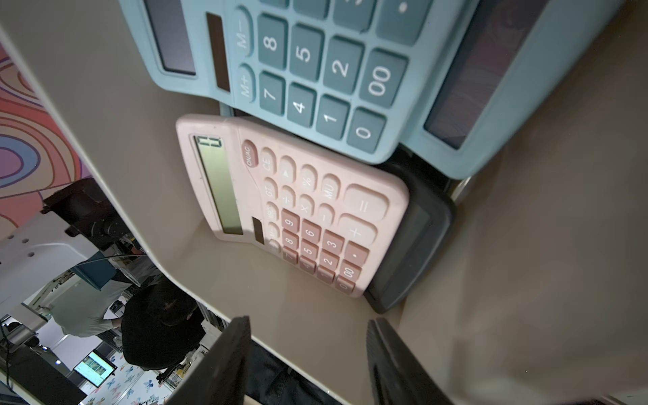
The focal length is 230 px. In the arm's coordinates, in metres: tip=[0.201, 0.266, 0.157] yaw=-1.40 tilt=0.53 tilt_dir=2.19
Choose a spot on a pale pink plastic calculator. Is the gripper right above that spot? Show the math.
Pale pink plastic calculator: pixel (291, 210)
Going straight down, the gripper lands at: (363, 229)
Offset right in the image ≈ -0.052 m
Offset up in the image ≈ -0.006 m, ignoring height (the point only appears above the landing spot because of the viewpoint)
Image right, in the arm's axes = (cos(yaw), sin(yaw)) = (cos(-1.40), sin(-1.40)) = (0.170, -0.985)
Image up, in the arm's axes = (-sin(yaw), cos(yaw)) = (0.985, 0.170)
Move = offset right × image right + offset up × image up = -0.052 × (0.170, -0.985) + (-0.006) × (0.985, 0.170) = (-0.015, 0.050) m
Goal = tip + move = (0.201, 0.266) + (-0.015, 0.050) = (0.186, 0.316) m
Distance to move = √((-0.015)² + 0.050²) = 0.052 m
Lined up (within 0.02 m)? 0.052 ≥ 0.02, so no
